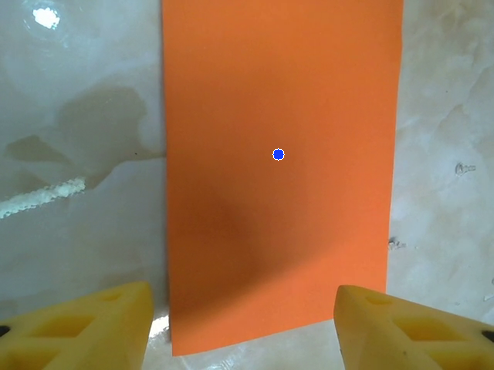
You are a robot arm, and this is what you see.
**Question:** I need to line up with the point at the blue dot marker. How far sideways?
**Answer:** right by 12 millimeters

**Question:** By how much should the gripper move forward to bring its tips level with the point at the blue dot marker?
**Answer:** 37 millimeters

